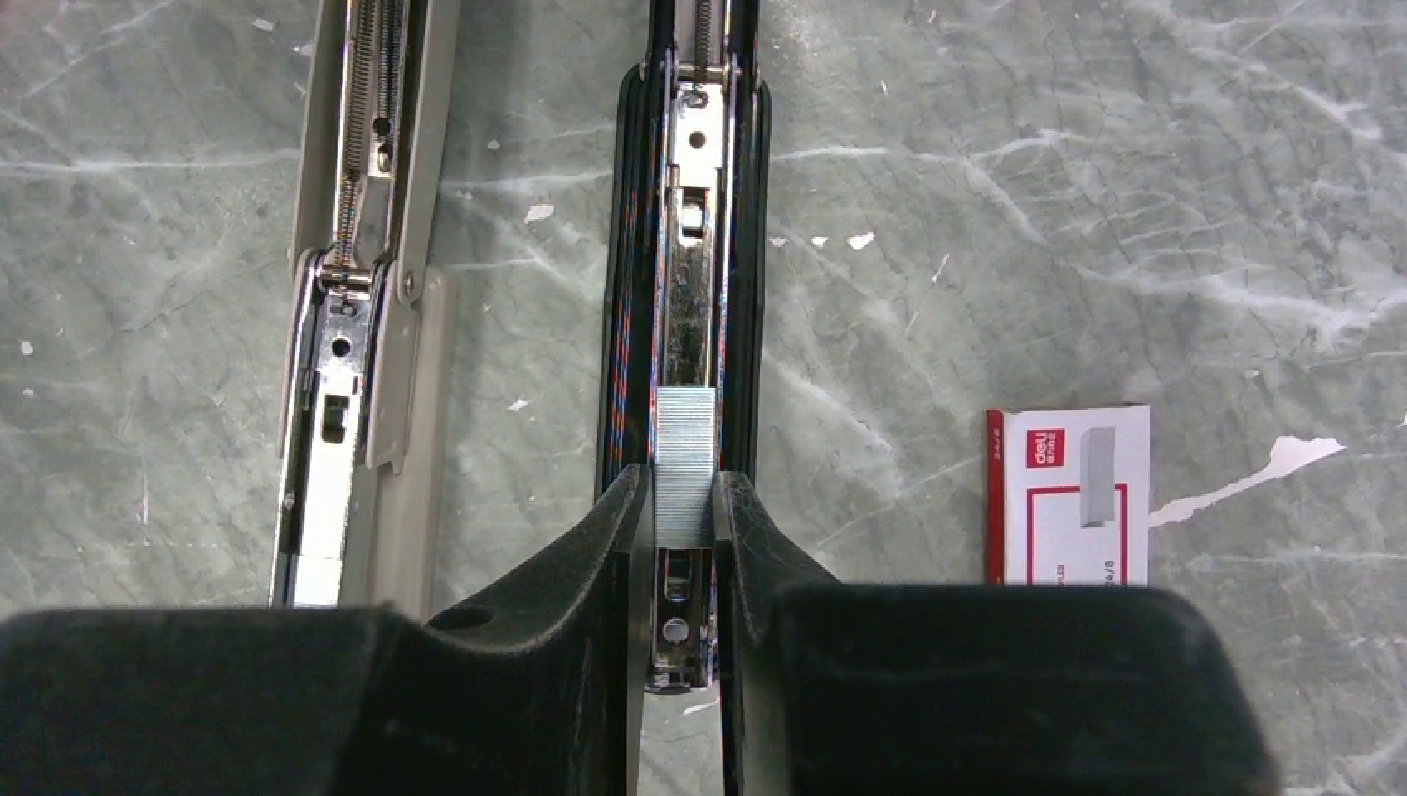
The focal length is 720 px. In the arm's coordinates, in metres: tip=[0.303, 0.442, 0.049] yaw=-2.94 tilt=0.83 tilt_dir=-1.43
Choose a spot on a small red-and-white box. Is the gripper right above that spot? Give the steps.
Small red-and-white box: at (1067, 455)
Where the gripper would land: (688, 484)
Offset right in the image: about 0.097 m
Offset up in the image: about 0.002 m
Image right, in the arm's axes = (cos(yaw), sin(yaw)) = (cos(-2.94), sin(-2.94)) = (-0.980, -0.200)
Image up, in the arm's axes = (-sin(yaw), cos(yaw)) = (0.200, -0.980)
Move = offset right * image right + offset up * image up = 0.097 * (-0.980, -0.200) + 0.002 * (0.200, -0.980) = (-0.095, -0.021) m
New position = tip + move = (0.303, 0.442) + (-0.095, -0.021) = (0.208, 0.421) m
Length of the move = sqrt((-0.095)^2 + (-0.021)^2) = 0.097 m
Lined up (within 0.02 m)? 0.097 >= 0.02, so no
